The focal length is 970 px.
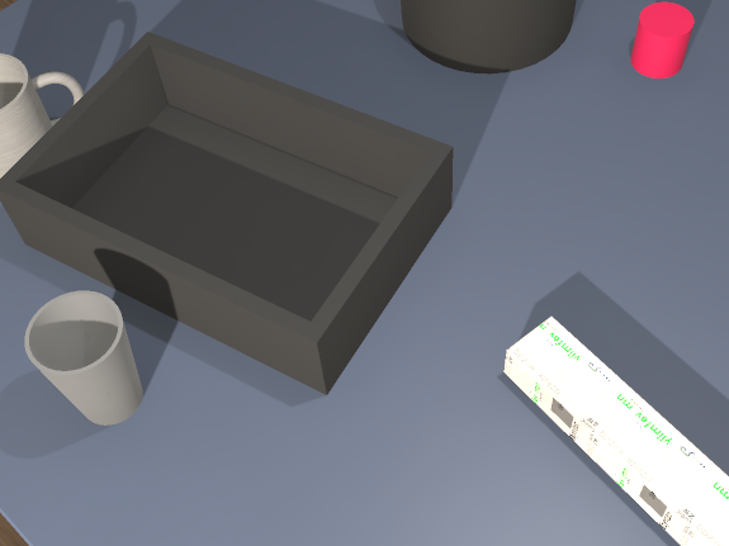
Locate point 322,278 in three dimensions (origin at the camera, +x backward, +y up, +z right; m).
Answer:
(-0.777, -0.004, -0.033)

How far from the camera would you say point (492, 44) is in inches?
34.30

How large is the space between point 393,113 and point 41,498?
44.1 cm

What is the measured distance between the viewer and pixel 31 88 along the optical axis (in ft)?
2.66

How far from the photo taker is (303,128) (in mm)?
816

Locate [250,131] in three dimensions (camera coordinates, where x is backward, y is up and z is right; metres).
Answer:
(-0.862, 0.126, -0.101)

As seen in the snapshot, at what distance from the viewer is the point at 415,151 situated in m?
0.76

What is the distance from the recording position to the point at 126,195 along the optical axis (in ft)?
2.75

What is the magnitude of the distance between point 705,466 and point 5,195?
0.55 metres

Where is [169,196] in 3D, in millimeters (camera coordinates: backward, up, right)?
(-835, 65, -168)

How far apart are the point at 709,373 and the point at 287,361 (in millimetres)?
307

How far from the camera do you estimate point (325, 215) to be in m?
0.81

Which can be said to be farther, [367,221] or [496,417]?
[367,221]

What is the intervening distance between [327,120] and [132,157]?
0.19 m

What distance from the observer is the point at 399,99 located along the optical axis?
35.02 inches

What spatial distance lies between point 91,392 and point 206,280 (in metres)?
0.11

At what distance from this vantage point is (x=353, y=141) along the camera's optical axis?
793 millimetres

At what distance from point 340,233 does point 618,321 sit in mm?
231

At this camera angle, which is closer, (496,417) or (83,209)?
(496,417)

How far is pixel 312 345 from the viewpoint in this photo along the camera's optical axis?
66.4 centimetres
